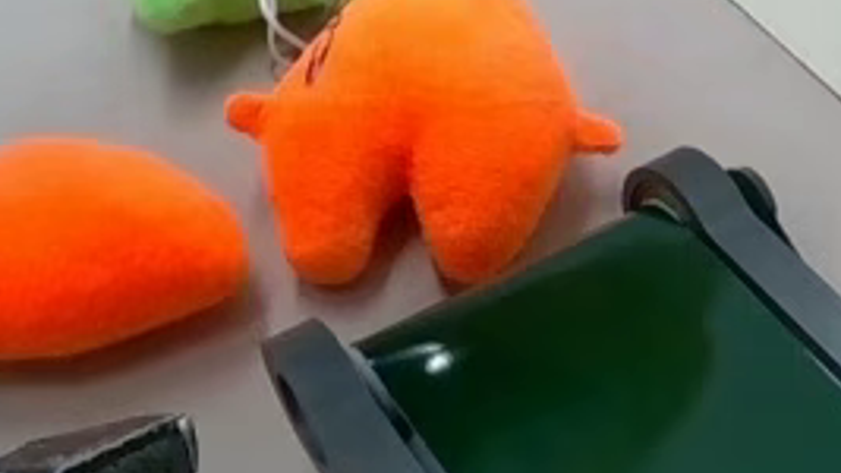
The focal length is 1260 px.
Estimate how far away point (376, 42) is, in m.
0.359
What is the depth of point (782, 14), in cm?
42.6
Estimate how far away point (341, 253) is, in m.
0.346
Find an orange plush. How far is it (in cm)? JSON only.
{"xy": [433, 99], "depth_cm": 35.1}
